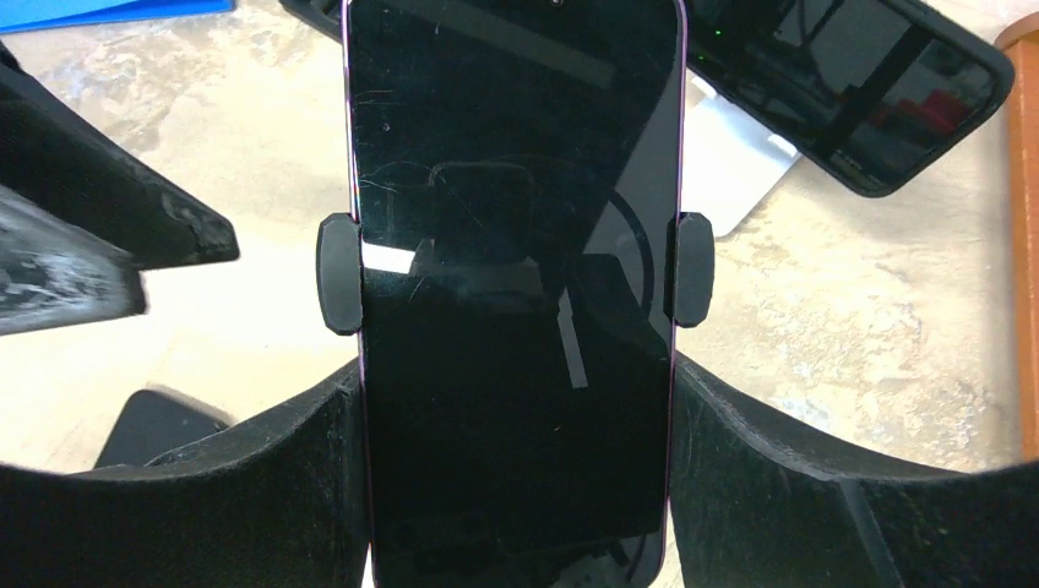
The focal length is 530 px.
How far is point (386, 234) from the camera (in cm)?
10.9
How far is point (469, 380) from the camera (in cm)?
11.6
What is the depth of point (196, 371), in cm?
32.3
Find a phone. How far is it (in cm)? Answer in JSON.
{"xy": [513, 94], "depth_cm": 10.8}
